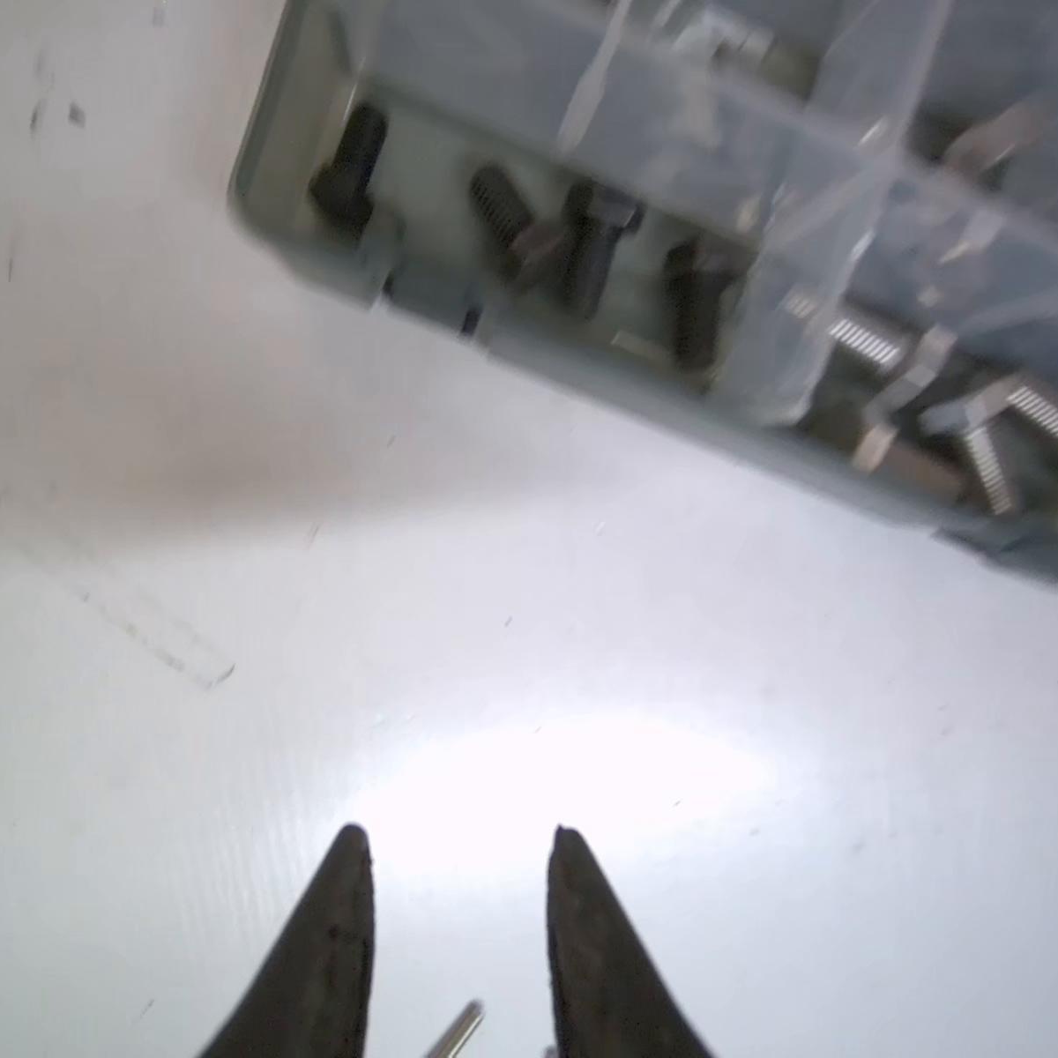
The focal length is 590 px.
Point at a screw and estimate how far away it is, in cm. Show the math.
Pixel: (344, 178)
Opposite edges: (329, 220), (386, 120)
Apparent span = √((386 − 329)² + (220 − 120)²) = 115 px
True span ≈ 3.4 cm
Distance = focal length × true span / apparent span = 590 × 3.4 / 115 = 17.4 cm
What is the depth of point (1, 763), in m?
0.194
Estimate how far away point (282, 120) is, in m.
0.149
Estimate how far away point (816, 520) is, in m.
0.209
